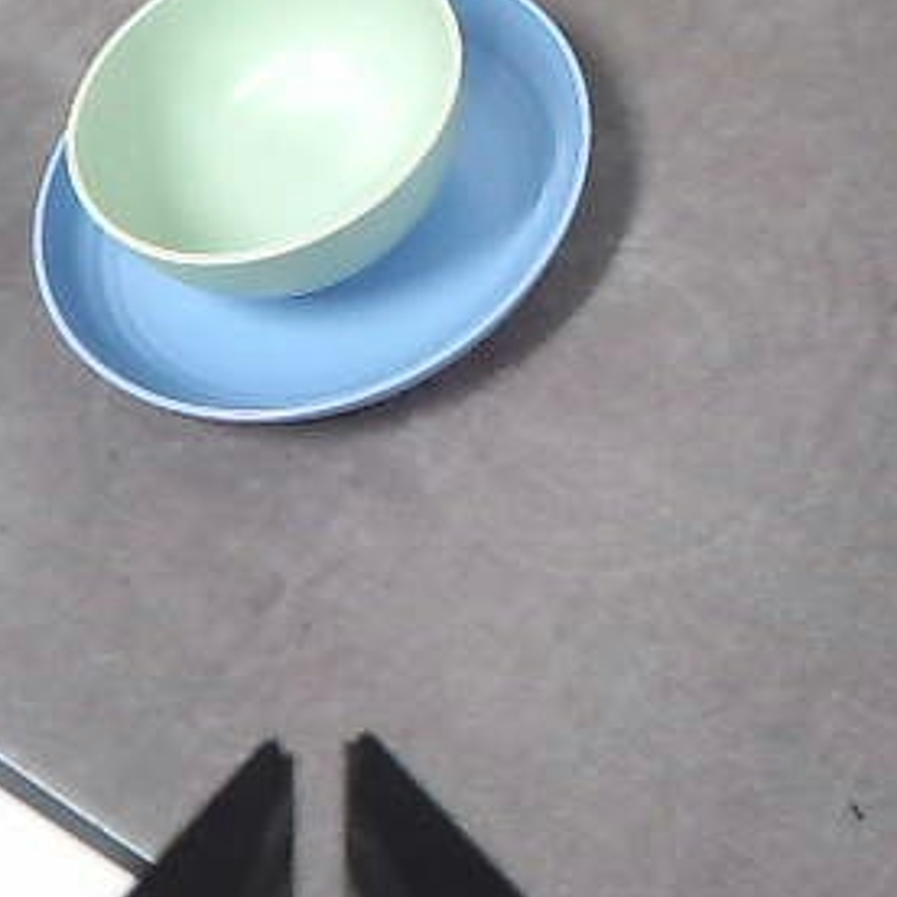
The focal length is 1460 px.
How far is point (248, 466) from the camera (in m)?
0.48
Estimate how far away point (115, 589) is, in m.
0.47
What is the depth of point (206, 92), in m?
0.53
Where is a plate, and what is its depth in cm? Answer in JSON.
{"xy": [180, 346], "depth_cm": 50.2}
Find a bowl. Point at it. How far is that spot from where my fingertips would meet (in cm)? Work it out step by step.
Where the fingertips would meet: at (323, 789), depth ≈ 12.3 cm
Bowl: at (261, 125), depth ≈ 53.3 cm
Forward = object depth − fingertip depth = 53.3 − 12.3 = 41.0 cm
Right of the fingertips ≈ -1.9 cm
Down from the fingertips ≈ -14.3 cm
Distance = √(forward² + right² + down²) = √(41.0² + (-1.9)² + (-14.3)²) = 43.5 cm
